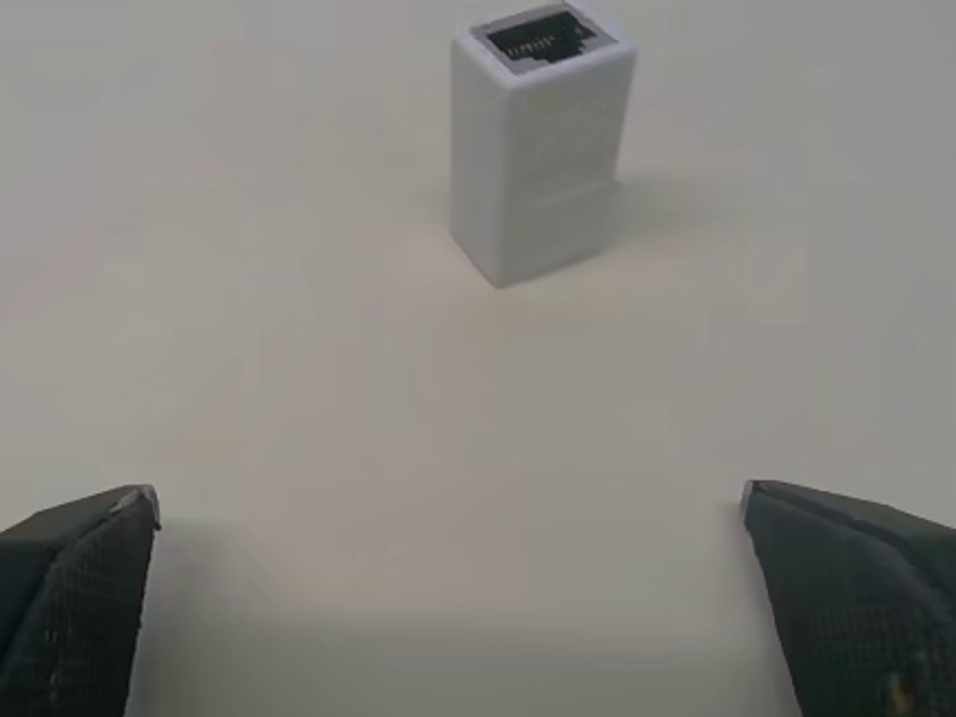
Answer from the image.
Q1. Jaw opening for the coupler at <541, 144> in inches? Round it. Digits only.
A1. 1

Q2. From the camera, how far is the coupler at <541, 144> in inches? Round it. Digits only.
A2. 5

